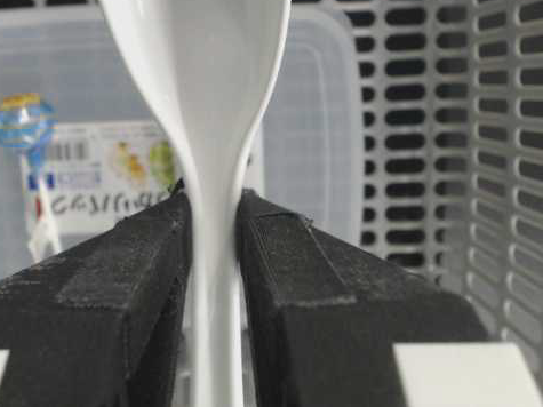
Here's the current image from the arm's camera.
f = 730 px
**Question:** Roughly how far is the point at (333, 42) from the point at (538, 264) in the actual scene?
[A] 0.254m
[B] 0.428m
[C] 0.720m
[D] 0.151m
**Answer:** [D] 0.151m

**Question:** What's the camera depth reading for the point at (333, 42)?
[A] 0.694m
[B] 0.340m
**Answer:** [B] 0.340m

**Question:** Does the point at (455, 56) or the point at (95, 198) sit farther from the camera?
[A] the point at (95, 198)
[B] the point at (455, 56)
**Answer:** [B] the point at (455, 56)

